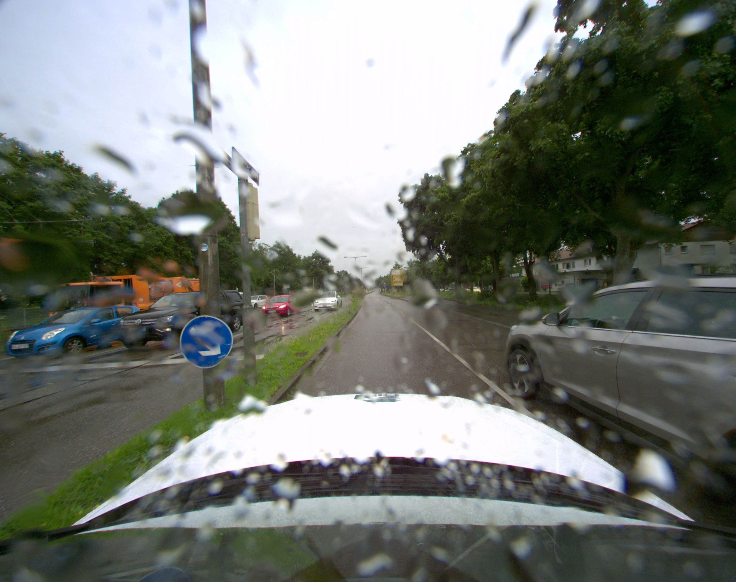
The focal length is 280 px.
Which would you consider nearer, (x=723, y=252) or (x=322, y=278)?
(x=723, y=252)

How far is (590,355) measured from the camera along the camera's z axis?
8.81ft

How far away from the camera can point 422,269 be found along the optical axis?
2003 inches

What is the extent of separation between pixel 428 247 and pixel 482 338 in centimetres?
2307

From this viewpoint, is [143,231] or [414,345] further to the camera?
[143,231]

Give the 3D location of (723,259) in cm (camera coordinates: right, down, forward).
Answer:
(4684, -391, 3681)

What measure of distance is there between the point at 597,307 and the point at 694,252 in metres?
53.4

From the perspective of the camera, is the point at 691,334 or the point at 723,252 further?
the point at 723,252

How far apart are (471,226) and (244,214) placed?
1770 cm

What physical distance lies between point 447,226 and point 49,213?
114ft

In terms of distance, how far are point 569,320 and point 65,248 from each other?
3810 cm

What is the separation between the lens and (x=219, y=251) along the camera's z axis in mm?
48997

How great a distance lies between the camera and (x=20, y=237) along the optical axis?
83.1 ft

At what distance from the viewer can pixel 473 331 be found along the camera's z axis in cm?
1014

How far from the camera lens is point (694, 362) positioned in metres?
1.85

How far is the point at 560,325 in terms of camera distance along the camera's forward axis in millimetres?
3058

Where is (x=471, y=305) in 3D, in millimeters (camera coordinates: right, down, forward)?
(7939, 1239, 22234)

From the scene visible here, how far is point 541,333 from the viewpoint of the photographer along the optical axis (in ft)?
11.5

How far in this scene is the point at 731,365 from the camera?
66.3 inches

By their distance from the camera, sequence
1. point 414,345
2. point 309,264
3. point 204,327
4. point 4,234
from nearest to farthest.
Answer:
point 204,327
point 414,345
point 4,234
point 309,264

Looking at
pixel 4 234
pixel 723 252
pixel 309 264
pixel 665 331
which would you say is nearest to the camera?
pixel 665 331

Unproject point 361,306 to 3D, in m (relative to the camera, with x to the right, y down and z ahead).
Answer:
(-1.06, 1.58, 25.66)

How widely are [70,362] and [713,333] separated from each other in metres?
13.0
